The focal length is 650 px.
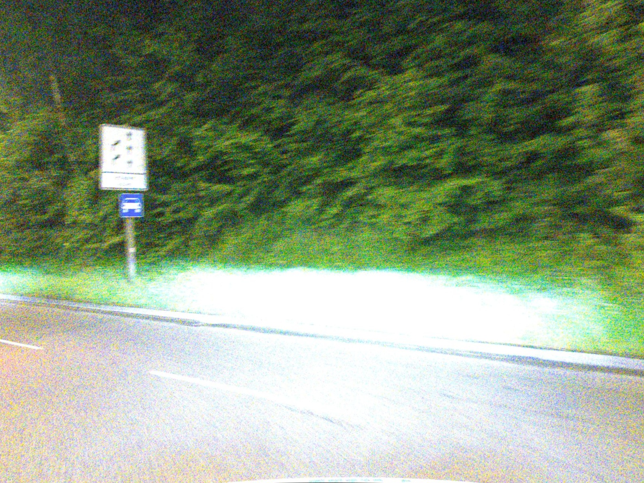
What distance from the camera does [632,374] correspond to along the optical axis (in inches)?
290

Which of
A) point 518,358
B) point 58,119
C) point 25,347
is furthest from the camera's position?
point 58,119

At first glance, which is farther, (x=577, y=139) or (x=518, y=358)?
(x=577, y=139)

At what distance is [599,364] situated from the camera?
7.94 meters

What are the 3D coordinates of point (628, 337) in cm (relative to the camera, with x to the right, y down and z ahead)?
(369, 110, 781)

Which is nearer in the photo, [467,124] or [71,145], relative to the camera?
[467,124]

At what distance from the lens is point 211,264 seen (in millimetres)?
17368

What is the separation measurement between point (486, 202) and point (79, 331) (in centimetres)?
796

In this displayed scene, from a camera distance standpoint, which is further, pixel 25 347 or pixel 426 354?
pixel 25 347

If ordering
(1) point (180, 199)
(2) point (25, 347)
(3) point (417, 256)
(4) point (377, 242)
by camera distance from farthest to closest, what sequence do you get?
(1) point (180, 199)
(4) point (377, 242)
(3) point (417, 256)
(2) point (25, 347)

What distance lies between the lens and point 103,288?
17.2 m

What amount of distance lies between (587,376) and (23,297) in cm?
1622

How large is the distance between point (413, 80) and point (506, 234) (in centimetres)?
344

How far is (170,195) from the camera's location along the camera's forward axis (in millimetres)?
18975

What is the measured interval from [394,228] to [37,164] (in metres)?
16.2

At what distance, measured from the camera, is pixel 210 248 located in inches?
728

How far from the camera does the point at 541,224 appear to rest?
12373mm

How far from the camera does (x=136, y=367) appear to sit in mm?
8329

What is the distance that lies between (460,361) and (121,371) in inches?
169

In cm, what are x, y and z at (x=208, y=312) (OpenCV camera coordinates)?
(-229, 137, 1316)

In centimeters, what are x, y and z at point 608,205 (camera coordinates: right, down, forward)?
(514, -61, 1163)

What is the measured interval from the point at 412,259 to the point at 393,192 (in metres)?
1.39

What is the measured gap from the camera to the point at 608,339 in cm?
808
